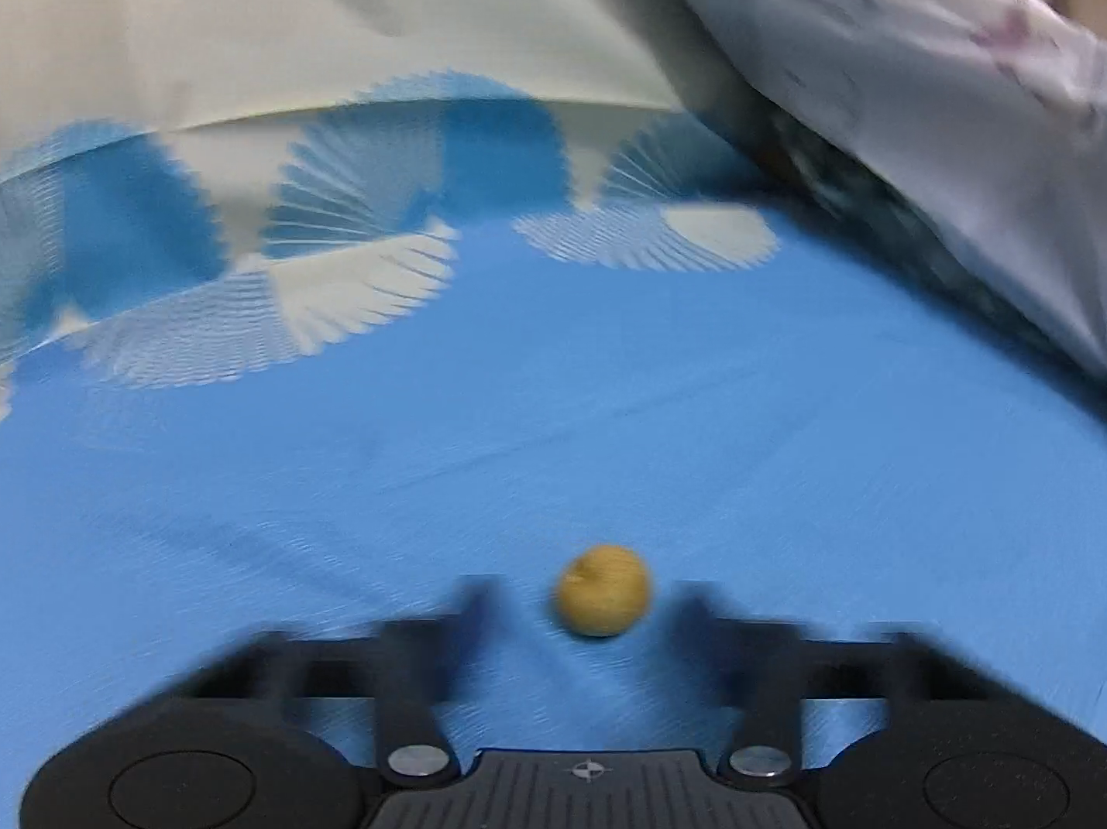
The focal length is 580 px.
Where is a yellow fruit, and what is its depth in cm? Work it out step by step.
Location: (602, 590)
Endpoints: (564, 625), (643, 560)
Apparent span = √((643 - 564)² + (625 - 560)²) = 102 px
Real span ≈ 2.6 cm
Distance from the camera = focal length · real span / apparent span = 580 · 2.6 / 102 = 14.8 cm
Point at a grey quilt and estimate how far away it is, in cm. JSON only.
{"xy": [984, 132], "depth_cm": 31.6}
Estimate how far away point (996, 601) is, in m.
0.159
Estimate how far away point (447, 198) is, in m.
0.424
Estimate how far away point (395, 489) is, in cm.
18.6
